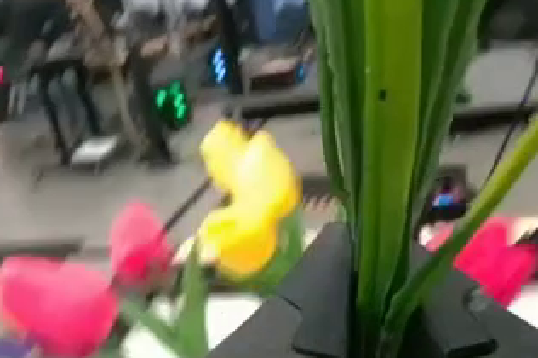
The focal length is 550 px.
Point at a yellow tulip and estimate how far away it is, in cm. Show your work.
Position in the image: (237, 234)
Opposite edges: (218, 208), (264, 265)
Size in pixels = √((264 − 218)² + (265 − 208)²) = 73 px
True size ≈ 3.9 cm
Distance from the camera = focal length × true size / size in pixels = 550 × 3.9 / 73 = 29.4 cm
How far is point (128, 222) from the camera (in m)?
0.326
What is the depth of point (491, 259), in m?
0.195
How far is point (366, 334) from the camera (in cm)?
8.5
